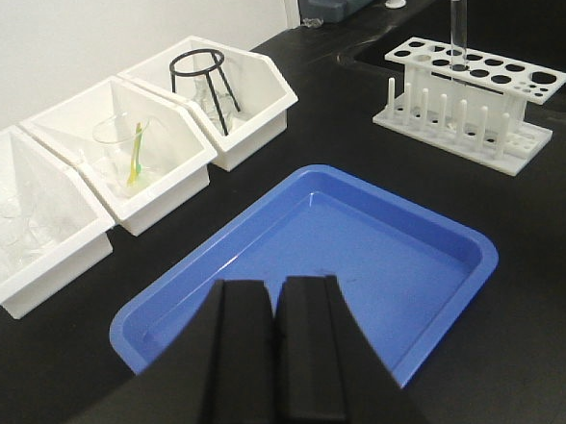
checking depth order, the spot at (202, 280) or the spot at (272, 69) nearer the camera?
a: the spot at (272, 69)
b: the spot at (202, 280)
-> b
camera-to-spot at (505, 135) minus camera-to-spot at (29, 279)?
a: 3 cm
b: 8 cm
c: 2 cm
d: 5 cm
-> b
What's the 3D distance the spot at (505, 135) to the spot at (202, 280)?
a: 11 cm
b: 40 cm
c: 21 cm
-> b
Relative to the camera, is the spot at (55, 41) farther off than the spot at (104, 306)?
a: Yes
b: No
-> a
How far is the spot at (263, 357) from me, looking through this camera?
a: 18 cm
b: 9 cm
-> b
